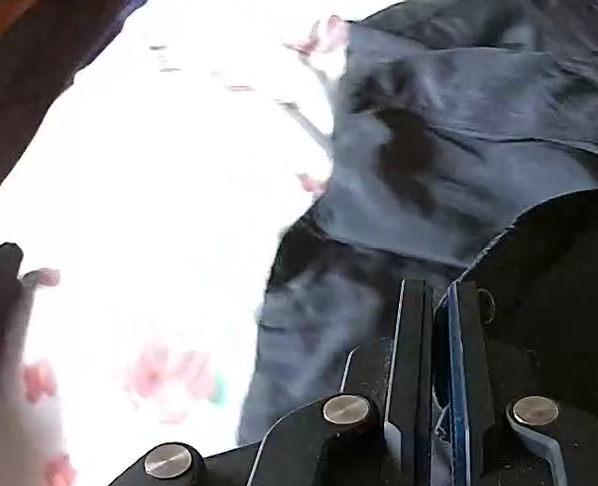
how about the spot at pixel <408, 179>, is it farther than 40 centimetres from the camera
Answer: No.
